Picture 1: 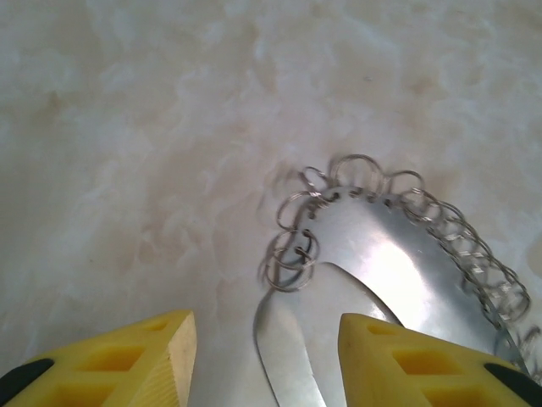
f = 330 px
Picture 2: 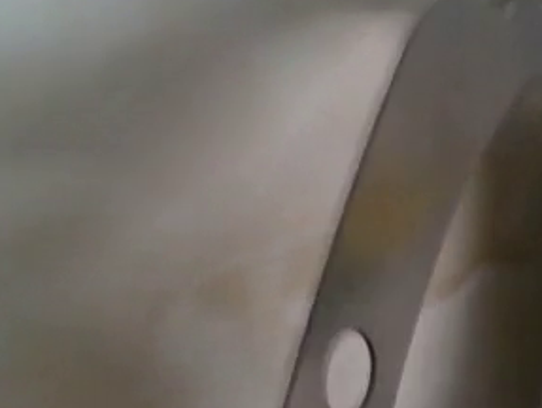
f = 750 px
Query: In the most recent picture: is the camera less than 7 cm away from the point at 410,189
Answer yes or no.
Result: No.
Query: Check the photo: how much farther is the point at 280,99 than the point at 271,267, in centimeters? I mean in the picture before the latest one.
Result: The gap is 3.0 cm.
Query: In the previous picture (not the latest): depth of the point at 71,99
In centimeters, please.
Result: Close to 17.1 cm.
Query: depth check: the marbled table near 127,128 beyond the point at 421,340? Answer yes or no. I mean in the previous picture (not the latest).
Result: Yes.
